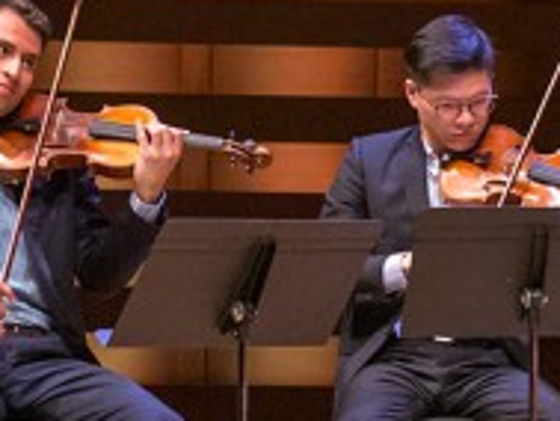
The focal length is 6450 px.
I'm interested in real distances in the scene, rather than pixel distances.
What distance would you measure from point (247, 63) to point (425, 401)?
7.29 m

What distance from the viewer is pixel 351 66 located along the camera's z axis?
62.3 ft

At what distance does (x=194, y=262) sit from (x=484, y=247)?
46 cm

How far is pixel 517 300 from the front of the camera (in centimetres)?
1034

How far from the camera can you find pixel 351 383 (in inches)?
465

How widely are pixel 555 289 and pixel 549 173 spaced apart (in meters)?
0.75

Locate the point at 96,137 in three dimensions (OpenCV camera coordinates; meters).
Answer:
(-0.31, -0.12, 10.94)

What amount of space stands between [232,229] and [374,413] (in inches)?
54.9

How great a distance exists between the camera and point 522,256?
10.3m

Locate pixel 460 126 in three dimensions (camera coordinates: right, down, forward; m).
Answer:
(0.33, -0.15, 11.61)

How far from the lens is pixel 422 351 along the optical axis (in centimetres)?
1190

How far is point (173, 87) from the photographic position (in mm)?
18904

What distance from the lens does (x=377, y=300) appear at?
11.9 meters

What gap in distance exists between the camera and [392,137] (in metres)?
12.0

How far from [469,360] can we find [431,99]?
20.3 inches

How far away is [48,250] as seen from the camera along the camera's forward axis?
1137 centimetres

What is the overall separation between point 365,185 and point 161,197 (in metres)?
0.90

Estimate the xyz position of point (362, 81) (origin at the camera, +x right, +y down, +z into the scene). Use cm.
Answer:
(24, -38, 1898)
